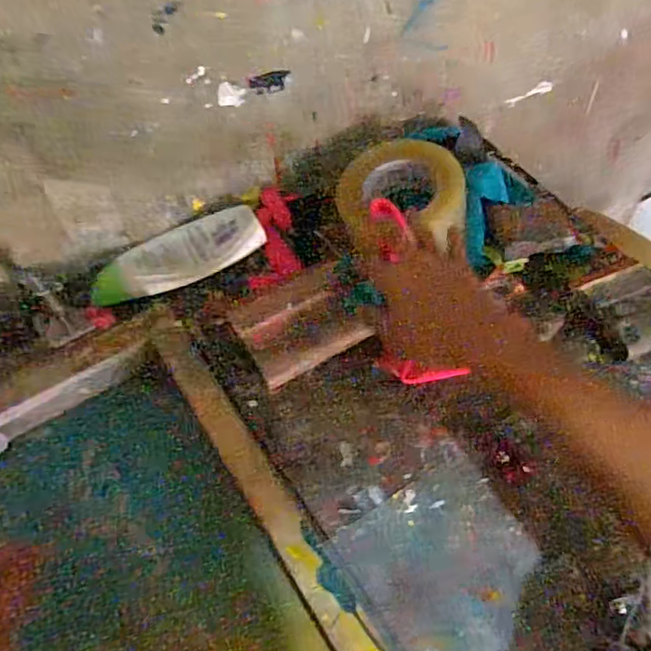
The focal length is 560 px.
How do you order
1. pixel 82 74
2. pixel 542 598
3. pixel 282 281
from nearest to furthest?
pixel 542 598, pixel 82 74, pixel 282 281

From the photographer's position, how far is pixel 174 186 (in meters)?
0.604

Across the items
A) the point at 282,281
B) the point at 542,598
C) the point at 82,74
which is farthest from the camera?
the point at 282,281

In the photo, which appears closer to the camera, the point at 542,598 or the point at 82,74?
the point at 542,598

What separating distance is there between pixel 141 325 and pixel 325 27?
321mm

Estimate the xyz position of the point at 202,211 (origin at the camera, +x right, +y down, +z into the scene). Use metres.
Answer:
(-0.119, -0.116, 0.633)

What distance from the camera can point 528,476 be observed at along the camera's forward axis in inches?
17.77

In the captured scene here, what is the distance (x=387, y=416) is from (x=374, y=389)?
2.9cm

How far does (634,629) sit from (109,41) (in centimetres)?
60.5

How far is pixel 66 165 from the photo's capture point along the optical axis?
536mm

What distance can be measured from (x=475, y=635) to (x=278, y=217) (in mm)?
442

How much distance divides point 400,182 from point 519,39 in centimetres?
25.8

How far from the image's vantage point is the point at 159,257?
1.988ft

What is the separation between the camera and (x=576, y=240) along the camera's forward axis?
1.885 feet

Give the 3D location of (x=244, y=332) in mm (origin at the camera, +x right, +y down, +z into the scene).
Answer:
(-67, 9, 539)

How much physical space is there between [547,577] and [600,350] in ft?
0.729

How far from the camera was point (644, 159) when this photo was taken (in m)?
0.978

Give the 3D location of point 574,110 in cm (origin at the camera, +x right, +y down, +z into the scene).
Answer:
(37.5, -31.7, 79.9)

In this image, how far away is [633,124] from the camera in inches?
35.00

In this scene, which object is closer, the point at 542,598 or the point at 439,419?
the point at 542,598

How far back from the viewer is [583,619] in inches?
15.35

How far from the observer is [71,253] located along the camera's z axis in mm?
592

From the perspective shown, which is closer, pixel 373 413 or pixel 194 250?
pixel 373 413
